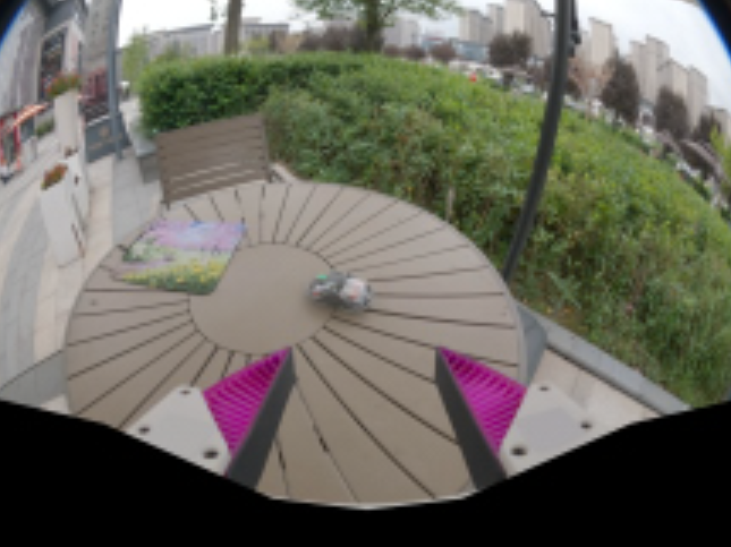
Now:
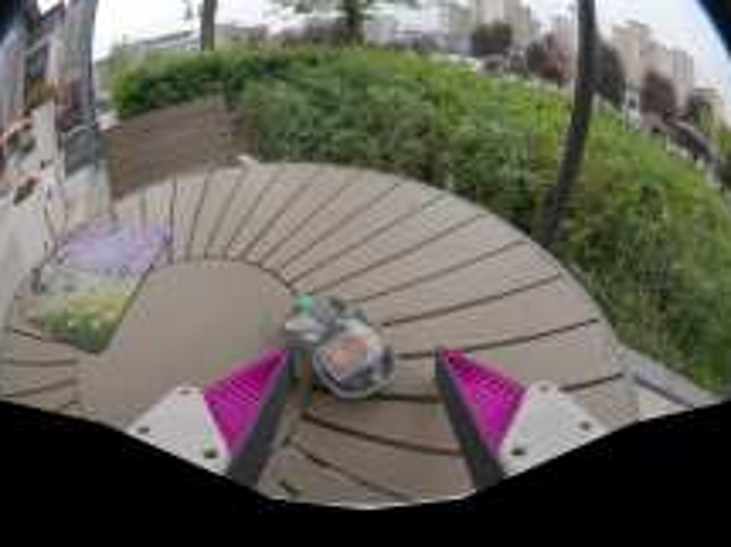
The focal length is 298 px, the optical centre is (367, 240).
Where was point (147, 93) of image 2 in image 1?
[176, 92]
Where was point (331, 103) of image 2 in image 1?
[349, 114]
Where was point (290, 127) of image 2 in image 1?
[311, 134]
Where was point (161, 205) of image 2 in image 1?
[230, 206]
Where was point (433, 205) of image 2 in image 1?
[414, 219]
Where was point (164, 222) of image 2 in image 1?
[238, 219]
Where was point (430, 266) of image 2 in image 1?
[404, 255]
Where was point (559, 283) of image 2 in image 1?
[484, 271]
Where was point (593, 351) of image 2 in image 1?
[495, 310]
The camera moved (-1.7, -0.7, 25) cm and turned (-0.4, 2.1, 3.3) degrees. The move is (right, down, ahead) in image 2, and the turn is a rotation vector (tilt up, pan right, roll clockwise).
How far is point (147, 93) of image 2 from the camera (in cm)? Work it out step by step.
Match in image 1: (176, 92)
Lens distortion: too large to triangulate
Estimated depth ≈ 219.1 cm
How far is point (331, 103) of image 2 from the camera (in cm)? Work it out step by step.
Match in image 1: (349, 114)
Lens distortion: too large to triangulate
Estimated depth ≈ 236.6 cm
